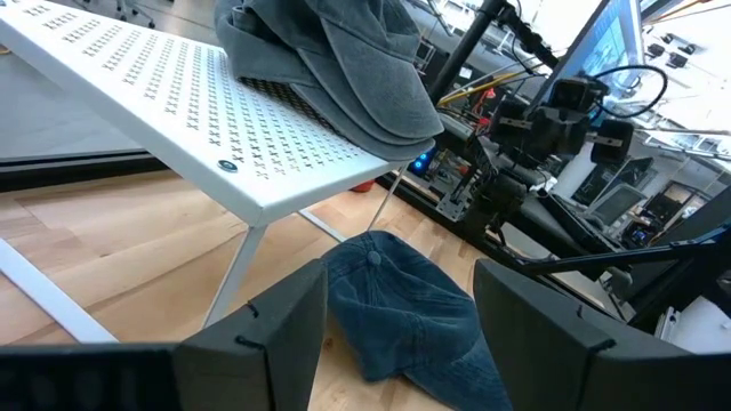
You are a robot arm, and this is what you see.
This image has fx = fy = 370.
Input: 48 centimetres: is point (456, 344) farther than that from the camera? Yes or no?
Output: no
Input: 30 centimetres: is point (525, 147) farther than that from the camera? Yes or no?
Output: yes
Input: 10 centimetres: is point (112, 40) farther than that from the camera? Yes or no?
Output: yes
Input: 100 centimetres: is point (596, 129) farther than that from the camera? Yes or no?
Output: no
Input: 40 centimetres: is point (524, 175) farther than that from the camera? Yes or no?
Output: yes
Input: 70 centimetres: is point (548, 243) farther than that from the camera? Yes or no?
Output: yes
